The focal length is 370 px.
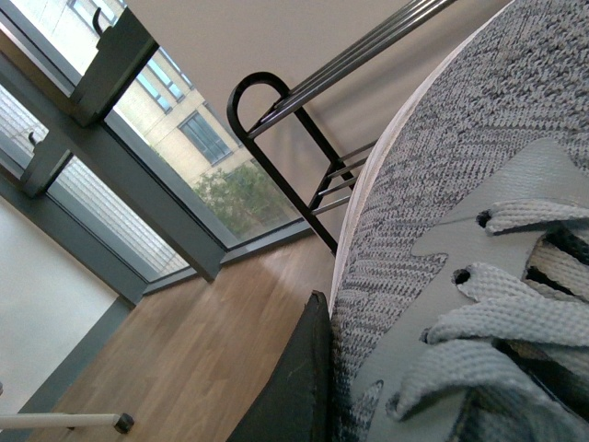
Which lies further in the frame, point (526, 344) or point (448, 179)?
point (448, 179)

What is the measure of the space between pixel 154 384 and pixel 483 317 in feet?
4.302

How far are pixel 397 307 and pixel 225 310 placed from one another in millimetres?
1260

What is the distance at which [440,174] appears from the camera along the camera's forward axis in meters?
0.085

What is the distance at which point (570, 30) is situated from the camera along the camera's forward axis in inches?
3.37

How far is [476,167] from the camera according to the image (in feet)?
0.264

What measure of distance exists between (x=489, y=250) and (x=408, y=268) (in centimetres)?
1.5

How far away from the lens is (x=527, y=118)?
0.270 feet

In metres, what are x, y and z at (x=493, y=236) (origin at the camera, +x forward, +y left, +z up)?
(0.067, -0.037, -0.002)

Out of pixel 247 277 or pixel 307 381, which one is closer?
pixel 307 381

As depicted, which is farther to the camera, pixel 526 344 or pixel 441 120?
pixel 441 120

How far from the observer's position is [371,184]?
11.2 centimetres

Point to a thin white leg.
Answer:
(65, 421)

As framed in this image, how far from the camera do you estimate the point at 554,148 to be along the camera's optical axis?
0.074 metres

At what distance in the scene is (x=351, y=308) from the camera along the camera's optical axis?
85mm

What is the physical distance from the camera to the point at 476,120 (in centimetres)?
9.0

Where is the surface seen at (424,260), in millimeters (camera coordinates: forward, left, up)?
(73, -26, -7)

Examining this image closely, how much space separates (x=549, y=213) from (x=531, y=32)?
0.194 feet
